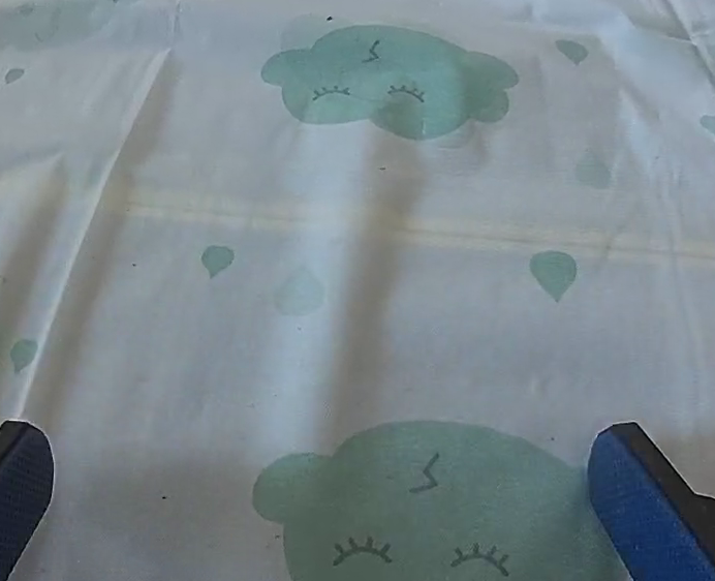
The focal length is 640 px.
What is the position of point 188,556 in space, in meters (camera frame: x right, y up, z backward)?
(-0.030, -0.049, -0.107)

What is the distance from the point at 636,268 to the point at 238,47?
135 mm

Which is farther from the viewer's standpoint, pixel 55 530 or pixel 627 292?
pixel 627 292

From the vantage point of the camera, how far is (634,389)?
0.126 metres

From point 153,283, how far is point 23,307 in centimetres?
3.3

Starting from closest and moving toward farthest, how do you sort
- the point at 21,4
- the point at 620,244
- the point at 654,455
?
the point at 654,455
the point at 620,244
the point at 21,4

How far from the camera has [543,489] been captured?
11.5 cm

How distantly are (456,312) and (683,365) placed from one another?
5.4 centimetres

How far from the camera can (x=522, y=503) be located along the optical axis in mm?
114

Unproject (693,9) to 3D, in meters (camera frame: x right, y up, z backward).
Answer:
(0.136, 0.108, -0.209)

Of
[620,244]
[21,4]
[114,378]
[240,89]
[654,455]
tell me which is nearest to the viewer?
[654,455]

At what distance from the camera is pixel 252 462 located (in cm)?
11.8

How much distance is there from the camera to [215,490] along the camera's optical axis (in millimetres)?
115

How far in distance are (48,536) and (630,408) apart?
0.120m

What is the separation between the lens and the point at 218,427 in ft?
0.399

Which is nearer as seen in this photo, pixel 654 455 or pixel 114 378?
pixel 654 455

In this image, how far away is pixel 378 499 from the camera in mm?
114

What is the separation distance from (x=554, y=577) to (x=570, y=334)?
0.052m

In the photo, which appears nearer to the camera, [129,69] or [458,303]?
[458,303]

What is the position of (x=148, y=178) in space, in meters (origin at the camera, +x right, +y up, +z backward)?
(-0.054, 0.029, -0.158)

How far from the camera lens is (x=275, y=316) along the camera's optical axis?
136mm

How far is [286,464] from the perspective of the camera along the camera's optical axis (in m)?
0.118

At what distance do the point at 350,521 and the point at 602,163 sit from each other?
11.3 centimetres
